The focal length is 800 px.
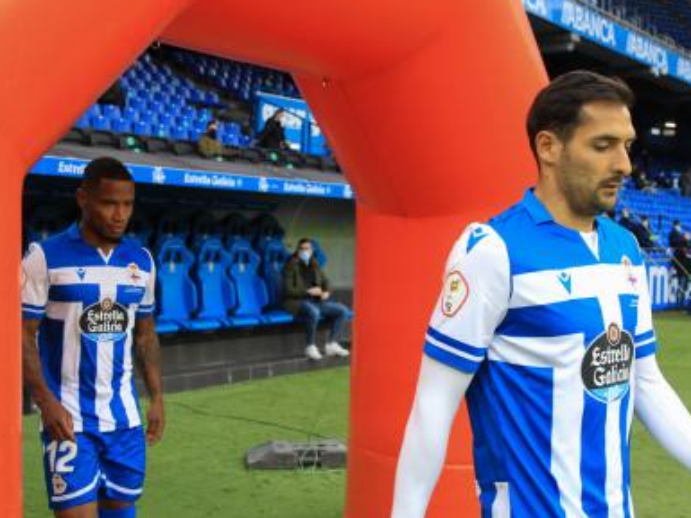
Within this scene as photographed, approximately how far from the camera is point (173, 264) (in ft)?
32.5

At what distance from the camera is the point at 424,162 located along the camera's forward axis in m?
3.39

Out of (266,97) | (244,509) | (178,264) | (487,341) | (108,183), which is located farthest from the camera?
(266,97)

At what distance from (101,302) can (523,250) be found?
2026mm

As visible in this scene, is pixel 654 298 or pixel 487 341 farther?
pixel 654 298

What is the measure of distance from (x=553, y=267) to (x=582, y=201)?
0.18 m

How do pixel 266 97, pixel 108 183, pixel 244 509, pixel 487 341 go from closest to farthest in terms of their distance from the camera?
1. pixel 487 341
2. pixel 108 183
3. pixel 244 509
4. pixel 266 97

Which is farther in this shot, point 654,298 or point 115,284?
point 654,298

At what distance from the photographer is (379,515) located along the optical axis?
3.75 m

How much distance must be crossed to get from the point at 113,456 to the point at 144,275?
719 millimetres

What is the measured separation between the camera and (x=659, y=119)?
30217 millimetres

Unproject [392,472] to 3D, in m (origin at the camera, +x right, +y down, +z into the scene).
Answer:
(0.22, 0.97, 3.66)

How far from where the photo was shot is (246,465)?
5757 millimetres

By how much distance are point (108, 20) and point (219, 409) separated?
6186 mm

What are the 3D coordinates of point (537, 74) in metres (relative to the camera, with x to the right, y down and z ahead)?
(0.84, -0.81, 3.43)

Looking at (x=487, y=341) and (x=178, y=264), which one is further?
(x=178, y=264)

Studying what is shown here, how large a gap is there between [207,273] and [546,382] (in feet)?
28.4

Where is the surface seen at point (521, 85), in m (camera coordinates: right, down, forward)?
(0.75, -0.74, 3.35)

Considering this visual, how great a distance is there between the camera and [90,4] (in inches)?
75.1

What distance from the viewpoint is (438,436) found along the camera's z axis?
178 cm

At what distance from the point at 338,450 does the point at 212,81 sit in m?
11.4

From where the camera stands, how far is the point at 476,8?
3145 mm

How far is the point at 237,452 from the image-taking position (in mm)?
6208
